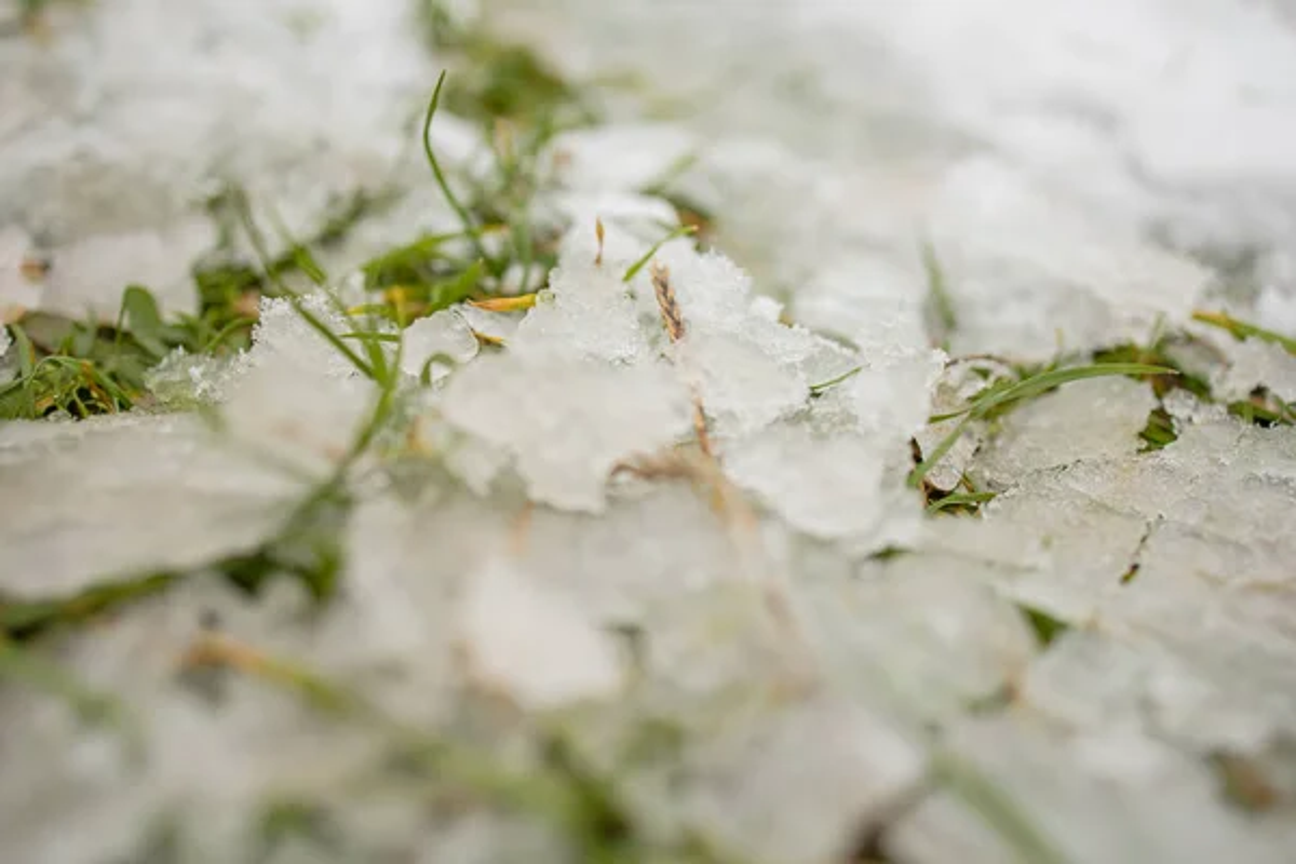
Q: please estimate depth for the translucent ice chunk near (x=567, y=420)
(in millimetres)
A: 126 millimetres.
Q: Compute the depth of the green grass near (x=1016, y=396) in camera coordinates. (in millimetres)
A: 160 millimetres.
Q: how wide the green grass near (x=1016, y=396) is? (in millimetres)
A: 3 millimetres.
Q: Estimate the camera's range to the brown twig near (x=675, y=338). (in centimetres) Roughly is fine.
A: 15 centimetres.
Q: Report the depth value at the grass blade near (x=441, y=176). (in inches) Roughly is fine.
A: 7 inches.
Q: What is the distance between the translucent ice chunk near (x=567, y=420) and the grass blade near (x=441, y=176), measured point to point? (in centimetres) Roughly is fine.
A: 6 centimetres.
